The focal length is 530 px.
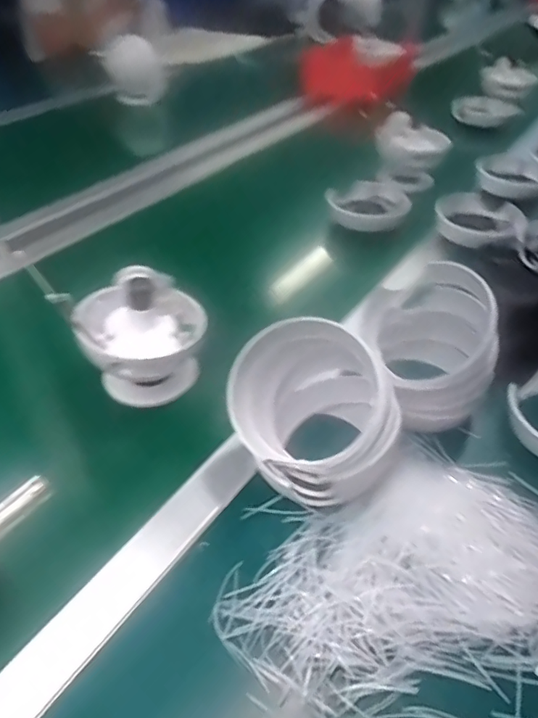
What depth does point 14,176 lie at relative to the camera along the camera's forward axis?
120.8 cm

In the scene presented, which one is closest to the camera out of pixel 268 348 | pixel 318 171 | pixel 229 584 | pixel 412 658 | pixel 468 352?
pixel 412 658

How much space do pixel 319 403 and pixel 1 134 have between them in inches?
41.75

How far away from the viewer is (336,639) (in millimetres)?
353

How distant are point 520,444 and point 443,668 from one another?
0.219 m

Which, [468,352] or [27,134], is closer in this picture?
[468,352]

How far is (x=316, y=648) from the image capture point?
34.9cm

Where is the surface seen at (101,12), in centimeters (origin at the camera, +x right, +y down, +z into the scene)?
(-53.2, -110.3, 169.2)

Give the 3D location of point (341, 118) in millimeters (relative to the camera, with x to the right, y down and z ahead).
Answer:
(124, -415, 916)

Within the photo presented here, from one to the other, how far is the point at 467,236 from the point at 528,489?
1.264ft

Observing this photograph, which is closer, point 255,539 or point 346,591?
point 346,591

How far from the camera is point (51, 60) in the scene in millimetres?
1768

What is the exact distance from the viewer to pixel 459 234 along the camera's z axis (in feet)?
2.361

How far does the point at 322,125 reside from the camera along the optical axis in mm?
961

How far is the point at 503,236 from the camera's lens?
713mm

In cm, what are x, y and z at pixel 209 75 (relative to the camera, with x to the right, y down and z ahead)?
(-13.4, -64.2, 120.4)

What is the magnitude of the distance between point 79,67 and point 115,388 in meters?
1.687

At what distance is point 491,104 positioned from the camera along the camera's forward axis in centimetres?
119.4

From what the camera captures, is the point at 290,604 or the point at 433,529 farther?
the point at 433,529

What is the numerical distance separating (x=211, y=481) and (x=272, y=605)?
167mm

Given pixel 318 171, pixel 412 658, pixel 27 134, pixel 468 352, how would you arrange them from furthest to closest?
pixel 27 134, pixel 318 171, pixel 468 352, pixel 412 658

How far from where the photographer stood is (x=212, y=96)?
1.233 m

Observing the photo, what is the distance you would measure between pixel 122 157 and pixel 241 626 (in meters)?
1.195
